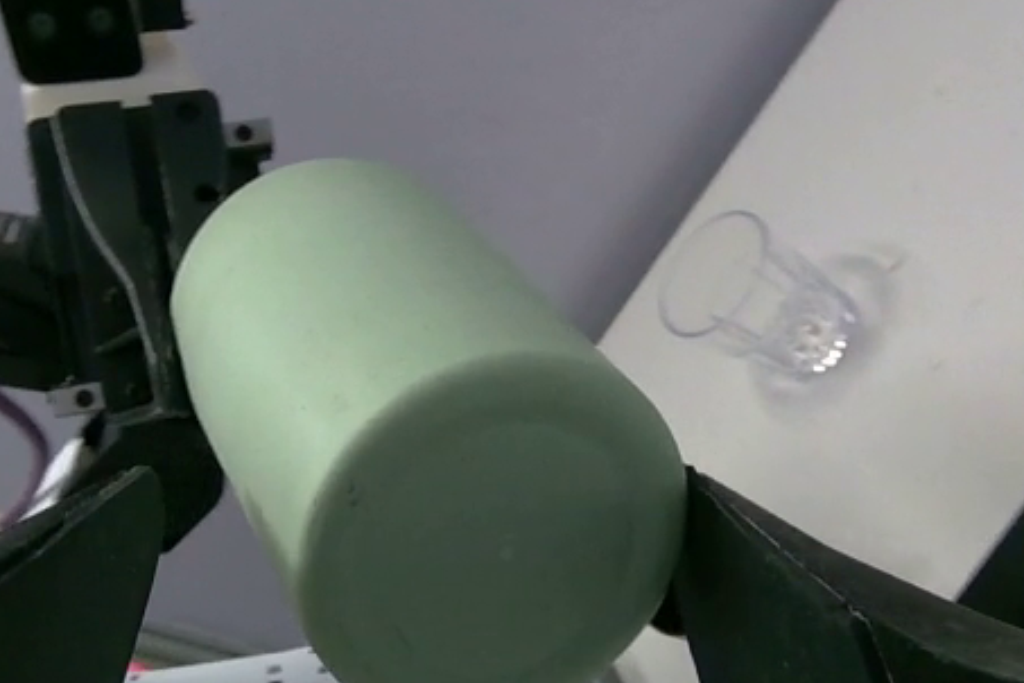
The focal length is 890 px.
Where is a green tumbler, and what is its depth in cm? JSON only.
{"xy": [462, 489], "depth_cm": 12.0}
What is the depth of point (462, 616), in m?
0.128
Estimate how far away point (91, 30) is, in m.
0.289
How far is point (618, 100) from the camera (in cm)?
72.1
